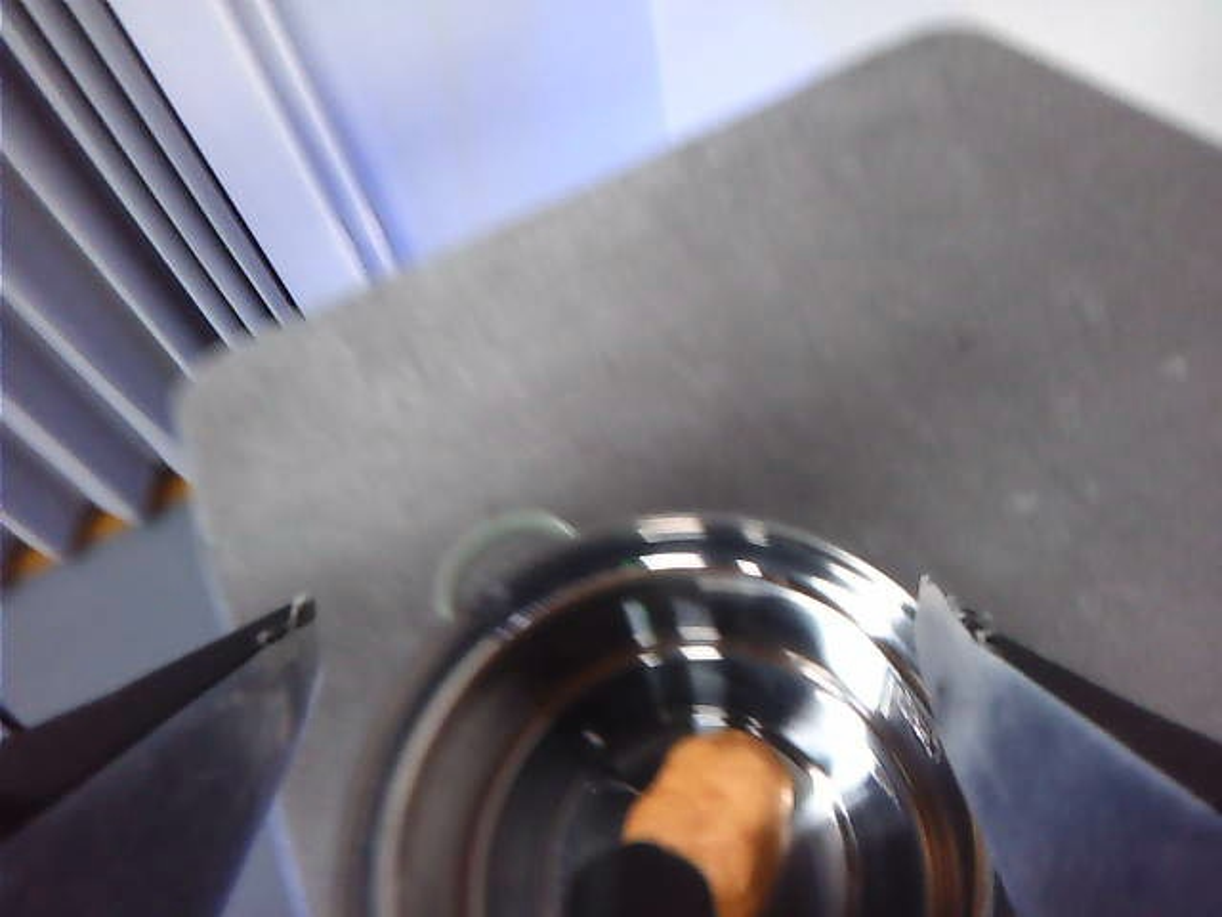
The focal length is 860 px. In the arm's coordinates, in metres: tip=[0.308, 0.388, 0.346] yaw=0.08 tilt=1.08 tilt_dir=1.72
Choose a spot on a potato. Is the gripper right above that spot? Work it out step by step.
Potato: pixel (711, 805)
Where the gripper would land: (680, 880)
Error right in the picture ≈ 0.009 m
Error up in the picture ≈ 0.046 m
Picture right, in the arm's axes = (cos(yaw), sin(yaw)) = (cos(0.08), sin(0.08)) = (0.997, 0.080)
Picture up, in the arm's axes = (-sin(yaw), cos(yaw)) = (-0.080, 0.997)
Move = error right × picture right + error up × picture up = 0.009 × (0.997, 0.080) + 0.046 × (-0.080, 0.997) = (0.005, 0.047) m
Target = tip + move = (0.308, 0.388) + (0.005, 0.047) = (0.313, 0.435) m
Length of the move = √(0.005² + 0.047²) = 0.047 m
Lined up (within 0.02 m)? 0.047 ≥ 0.02, so no
